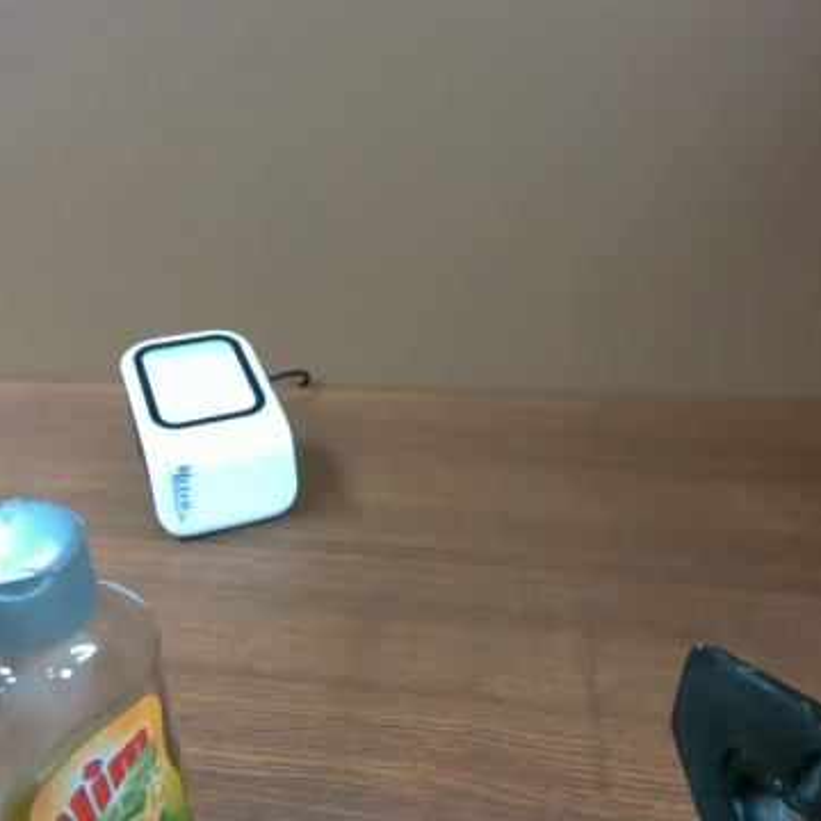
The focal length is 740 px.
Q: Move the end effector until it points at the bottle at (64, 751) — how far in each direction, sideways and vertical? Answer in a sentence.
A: Aligning the claw with the bottle at (64, 751) in the gripper's frame takes 2.5 inches left and 3.1 inches down.
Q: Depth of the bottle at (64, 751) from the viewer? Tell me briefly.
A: The camera depth at the bottle at (64, 751) is 7.1 inches.
